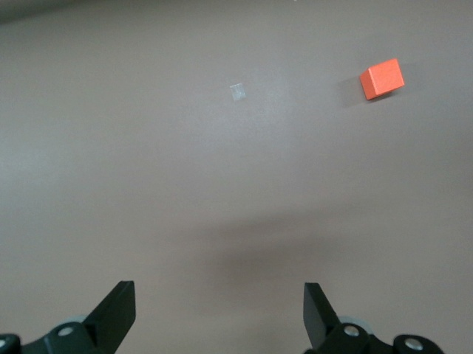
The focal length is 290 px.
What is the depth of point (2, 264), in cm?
63.3
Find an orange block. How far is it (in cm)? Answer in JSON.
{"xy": [381, 79], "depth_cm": 48.9}
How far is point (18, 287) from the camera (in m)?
0.64
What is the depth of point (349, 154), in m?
0.55
